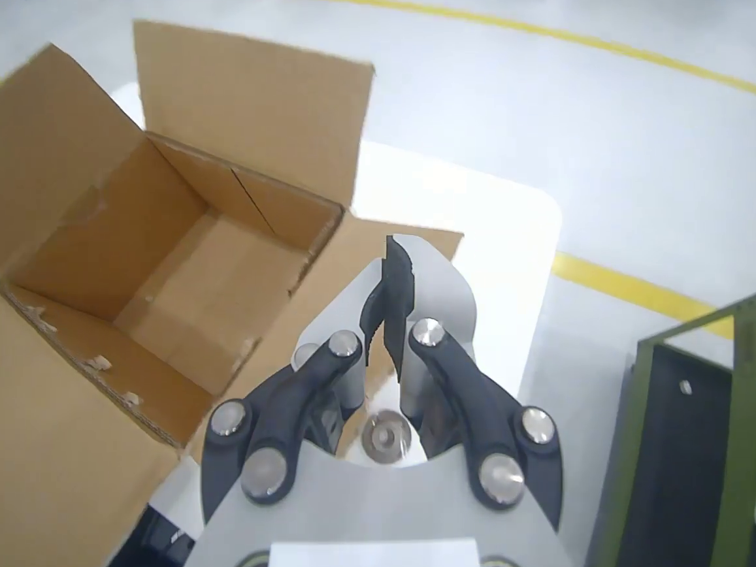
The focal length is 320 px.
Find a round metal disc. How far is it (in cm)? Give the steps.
Position in the image: (385, 436)
Opposite edges: (365, 423), (407, 451)
Size in the image = sqrt((407 - 365)^2 + (451 - 423)^2) = 50 px
True size: about 5.4 cm
Distance from the camera = focal length * true size / size in the image = 320 * 5.4 / 50 = 34.6 cm
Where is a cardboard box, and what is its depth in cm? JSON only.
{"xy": [162, 266], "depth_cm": 46.0}
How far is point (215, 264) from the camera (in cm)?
45.9
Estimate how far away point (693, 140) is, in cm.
135.4
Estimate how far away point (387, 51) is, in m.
1.731
